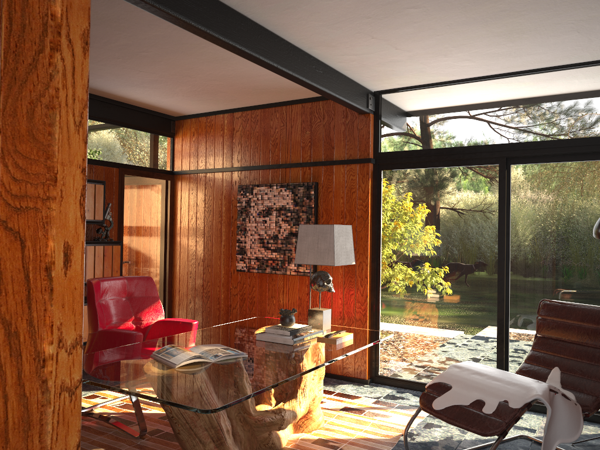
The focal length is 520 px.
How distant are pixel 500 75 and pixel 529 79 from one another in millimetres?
214

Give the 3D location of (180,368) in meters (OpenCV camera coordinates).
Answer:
(-0.59, 0.70, 2.54)

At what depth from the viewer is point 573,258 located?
3.82m

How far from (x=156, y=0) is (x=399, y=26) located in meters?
1.48

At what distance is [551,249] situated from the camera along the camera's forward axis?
12.8 feet

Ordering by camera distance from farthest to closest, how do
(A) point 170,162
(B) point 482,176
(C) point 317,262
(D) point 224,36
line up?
(A) point 170,162, (B) point 482,176, (C) point 317,262, (D) point 224,36

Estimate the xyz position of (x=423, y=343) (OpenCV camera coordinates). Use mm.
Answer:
(1037, 993, 4347)

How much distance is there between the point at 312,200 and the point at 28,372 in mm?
4019

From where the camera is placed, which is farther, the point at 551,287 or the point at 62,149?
the point at 551,287

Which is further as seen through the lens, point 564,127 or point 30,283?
point 564,127

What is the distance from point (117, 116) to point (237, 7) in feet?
8.64

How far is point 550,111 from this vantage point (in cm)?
388

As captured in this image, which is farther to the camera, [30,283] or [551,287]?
[551,287]

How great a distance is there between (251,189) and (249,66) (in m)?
1.45

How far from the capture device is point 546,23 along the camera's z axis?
10.2 ft

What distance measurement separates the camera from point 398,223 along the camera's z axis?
4.49m

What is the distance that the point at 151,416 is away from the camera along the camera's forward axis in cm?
363

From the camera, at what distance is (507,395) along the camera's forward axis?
264 centimetres

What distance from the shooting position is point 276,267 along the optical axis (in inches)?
196

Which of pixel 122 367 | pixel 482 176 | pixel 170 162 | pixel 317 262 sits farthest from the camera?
pixel 170 162

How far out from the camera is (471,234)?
4164 millimetres

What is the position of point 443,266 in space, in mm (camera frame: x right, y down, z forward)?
(1180, 345, 4280)

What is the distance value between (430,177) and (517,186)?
0.68 meters
